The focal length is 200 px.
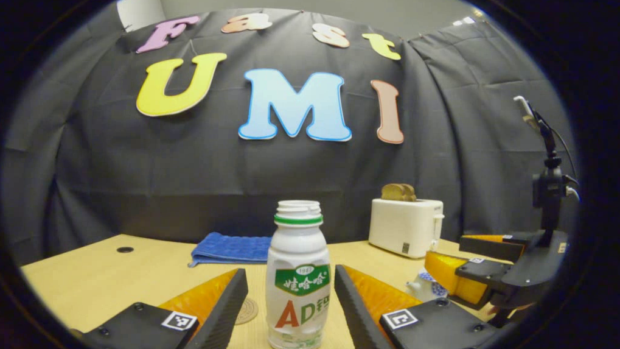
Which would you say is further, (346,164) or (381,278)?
(346,164)

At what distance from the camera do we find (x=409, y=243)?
0.433 m

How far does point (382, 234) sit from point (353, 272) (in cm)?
45.9

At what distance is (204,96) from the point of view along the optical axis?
0.555 m

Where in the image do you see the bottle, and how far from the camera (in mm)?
[297, 281], 123 mm

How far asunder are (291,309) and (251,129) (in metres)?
0.570

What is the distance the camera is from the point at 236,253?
43.3cm

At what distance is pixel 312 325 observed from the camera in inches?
4.73

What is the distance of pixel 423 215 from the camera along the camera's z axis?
1.392ft

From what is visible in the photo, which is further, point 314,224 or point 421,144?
point 421,144

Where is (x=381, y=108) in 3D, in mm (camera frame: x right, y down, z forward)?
(302, -308, 725)

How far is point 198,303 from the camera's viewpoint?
0.241 ft

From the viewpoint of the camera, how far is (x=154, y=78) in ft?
1.629

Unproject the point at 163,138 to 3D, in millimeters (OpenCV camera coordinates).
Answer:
(-486, -149, 508)

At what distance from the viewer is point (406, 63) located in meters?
0.830

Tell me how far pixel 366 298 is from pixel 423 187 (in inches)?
30.35

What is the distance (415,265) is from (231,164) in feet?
2.001

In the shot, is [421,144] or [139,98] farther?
[421,144]
